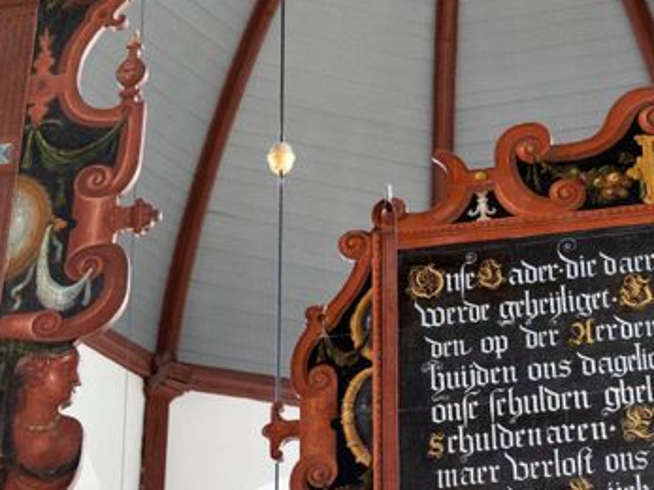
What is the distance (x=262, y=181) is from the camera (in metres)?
20.0

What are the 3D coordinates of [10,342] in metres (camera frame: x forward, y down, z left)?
(8.42, 0.36, 1.17)

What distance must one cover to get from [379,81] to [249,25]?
131 centimetres

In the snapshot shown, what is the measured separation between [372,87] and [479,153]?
110cm

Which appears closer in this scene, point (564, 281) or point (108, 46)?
point (564, 281)

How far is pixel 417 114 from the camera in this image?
20044 mm

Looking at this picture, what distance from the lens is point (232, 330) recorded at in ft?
66.8

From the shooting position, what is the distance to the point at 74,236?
860cm

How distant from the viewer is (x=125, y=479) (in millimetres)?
19489

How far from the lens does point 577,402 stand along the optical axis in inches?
320

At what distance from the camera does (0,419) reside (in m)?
8.26

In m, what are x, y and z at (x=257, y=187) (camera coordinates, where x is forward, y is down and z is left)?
(20.05, -0.51, 0.61)

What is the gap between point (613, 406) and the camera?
8.08m

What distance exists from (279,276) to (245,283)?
7.86ft

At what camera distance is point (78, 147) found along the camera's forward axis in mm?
8797

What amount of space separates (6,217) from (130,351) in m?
11.2

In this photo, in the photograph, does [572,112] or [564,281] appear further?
[572,112]

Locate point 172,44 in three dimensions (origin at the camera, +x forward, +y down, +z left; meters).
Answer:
(19.13, -1.69, 1.30)

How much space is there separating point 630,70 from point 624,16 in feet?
1.62

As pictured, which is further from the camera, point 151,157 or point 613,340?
point 151,157

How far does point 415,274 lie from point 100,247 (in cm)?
118
